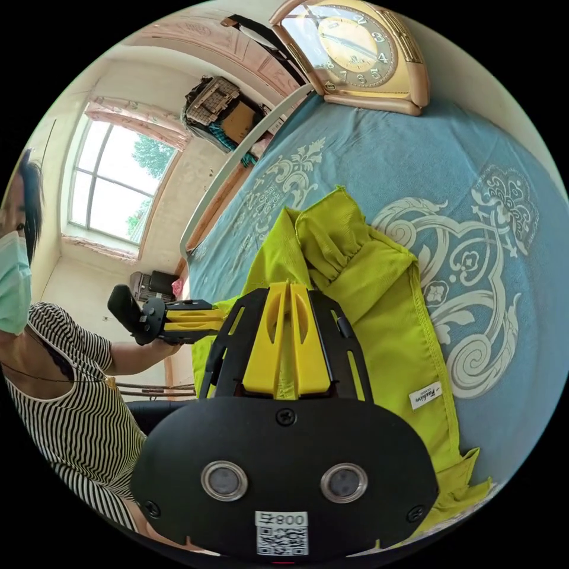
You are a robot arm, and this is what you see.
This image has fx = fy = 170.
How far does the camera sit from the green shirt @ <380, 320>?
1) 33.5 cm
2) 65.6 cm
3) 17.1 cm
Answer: 3
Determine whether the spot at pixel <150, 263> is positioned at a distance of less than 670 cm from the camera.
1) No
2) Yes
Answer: 2
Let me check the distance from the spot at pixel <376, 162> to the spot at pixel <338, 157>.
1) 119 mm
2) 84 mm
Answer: 2
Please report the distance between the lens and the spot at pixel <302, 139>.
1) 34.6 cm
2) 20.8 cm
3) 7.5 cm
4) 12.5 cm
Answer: 1
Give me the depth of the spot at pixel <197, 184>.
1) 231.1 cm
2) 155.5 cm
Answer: 1
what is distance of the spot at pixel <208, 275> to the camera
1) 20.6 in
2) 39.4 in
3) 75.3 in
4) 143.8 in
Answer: 1
